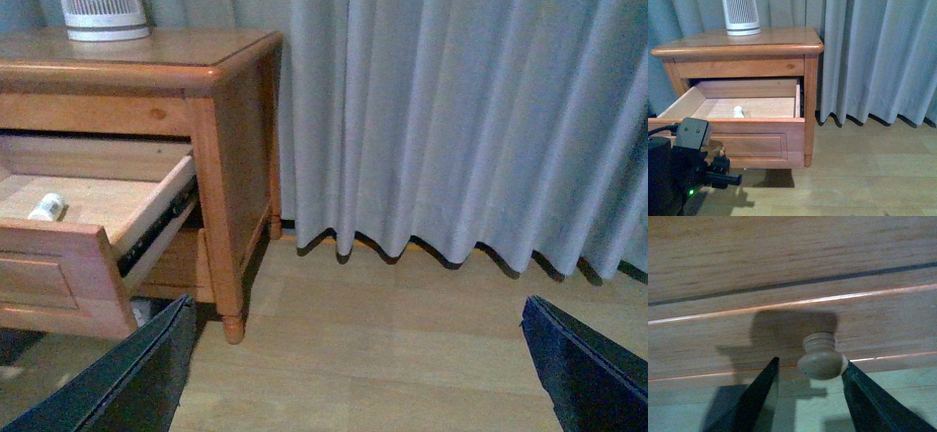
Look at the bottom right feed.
(1) To line the hand up with the round wooden knob near (822,360), how far left or right, and how far up or down in centimeters?
Solution: The offset is 0.4cm to the right and 1.7cm up.
